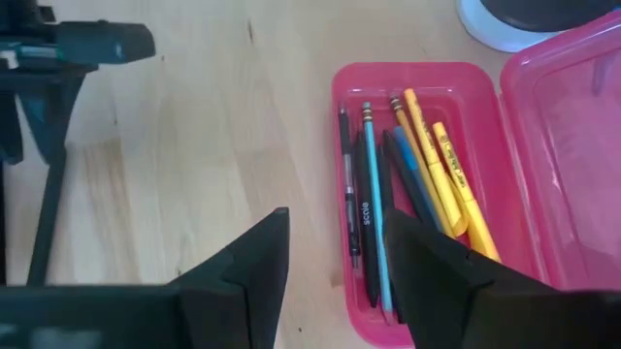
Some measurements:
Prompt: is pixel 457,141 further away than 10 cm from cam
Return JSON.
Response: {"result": true}

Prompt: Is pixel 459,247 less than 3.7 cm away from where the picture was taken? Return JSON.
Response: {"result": false}

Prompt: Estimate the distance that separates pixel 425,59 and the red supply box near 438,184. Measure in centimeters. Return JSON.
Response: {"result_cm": 14.0}

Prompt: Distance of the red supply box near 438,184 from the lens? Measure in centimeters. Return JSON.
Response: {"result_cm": 27.0}

